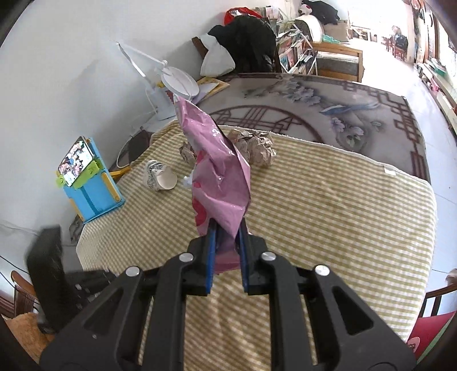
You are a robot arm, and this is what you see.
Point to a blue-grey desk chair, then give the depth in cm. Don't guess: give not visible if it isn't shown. not visible
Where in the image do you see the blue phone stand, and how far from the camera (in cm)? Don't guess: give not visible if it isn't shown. column 91, row 185, 36 centimeters
